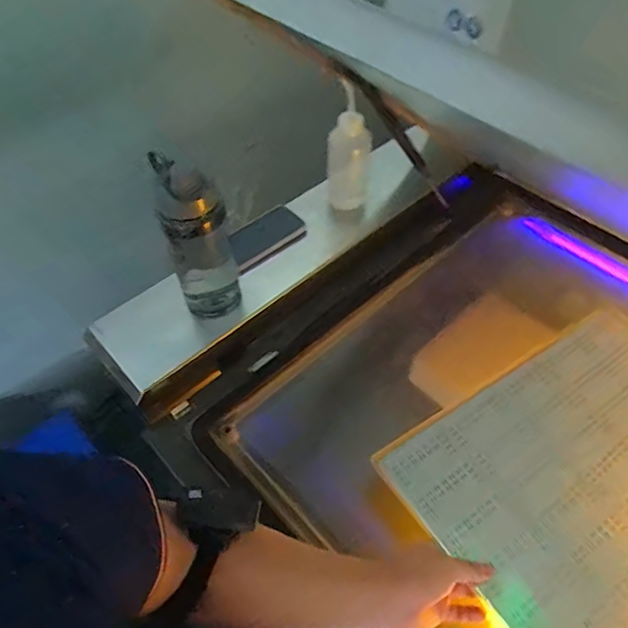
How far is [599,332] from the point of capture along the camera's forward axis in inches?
30.34

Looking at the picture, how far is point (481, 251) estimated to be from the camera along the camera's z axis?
35.13 inches

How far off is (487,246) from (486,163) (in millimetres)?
163

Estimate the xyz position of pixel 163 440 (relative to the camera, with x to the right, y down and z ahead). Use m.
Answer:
(-0.210, 0.176, 0.688)

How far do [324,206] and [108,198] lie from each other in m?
0.370

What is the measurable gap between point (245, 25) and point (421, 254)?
1.565ft

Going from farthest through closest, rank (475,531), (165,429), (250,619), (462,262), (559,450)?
1. (462,262)
2. (165,429)
3. (559,450)
4. (475,531)
5. (250,619)

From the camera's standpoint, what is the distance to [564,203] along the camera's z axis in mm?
945

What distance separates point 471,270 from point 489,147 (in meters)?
0.230

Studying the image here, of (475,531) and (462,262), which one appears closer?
(475,531)

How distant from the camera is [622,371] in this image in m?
0.731

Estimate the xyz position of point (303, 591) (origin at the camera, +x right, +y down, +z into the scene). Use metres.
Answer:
(-0.011, 0.276, 0.491)

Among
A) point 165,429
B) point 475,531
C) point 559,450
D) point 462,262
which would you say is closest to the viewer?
point 475,531

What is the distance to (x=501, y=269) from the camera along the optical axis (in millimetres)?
918

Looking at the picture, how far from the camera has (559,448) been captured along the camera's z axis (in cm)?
63.6

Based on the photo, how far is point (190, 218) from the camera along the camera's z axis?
0.614m

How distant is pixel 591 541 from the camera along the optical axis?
559 millimetres

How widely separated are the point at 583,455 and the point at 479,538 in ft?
0.626

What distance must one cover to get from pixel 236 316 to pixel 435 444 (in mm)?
333

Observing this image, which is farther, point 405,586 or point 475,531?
point 475,531

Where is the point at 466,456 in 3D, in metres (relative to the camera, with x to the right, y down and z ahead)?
(0.191, 0.179, 0.617)

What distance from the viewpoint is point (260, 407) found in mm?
709

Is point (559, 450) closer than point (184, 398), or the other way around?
point (559, 450)
